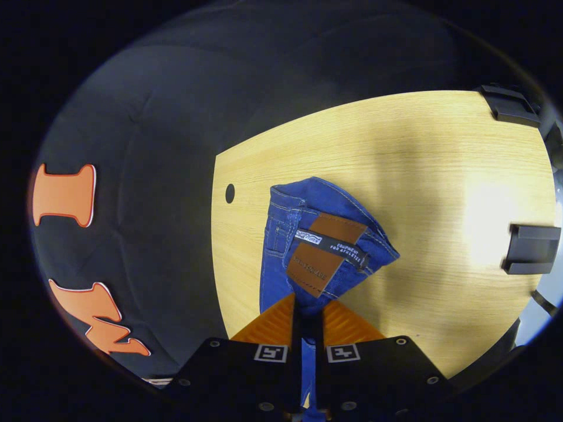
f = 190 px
depth from camera for the spot at pixel 248,258
(in centimetres) 39.5
How far does the spot at pixel 147,191 lie from the point of view of this shot in centimetres? 36.9
the depth at the spot at pixel 197,285 in centimetres? 48.2
please estimate depth for the spot at pixel 413,101
(in centimetres) 15.7
From this vantage point, how far off is the spot at pixel 372,341 in centimetres? 5.8
Which of the two, the spot at pixel 451,142 or the spot at pixel 218,150, is further from the camera? spot at pixel 218,150
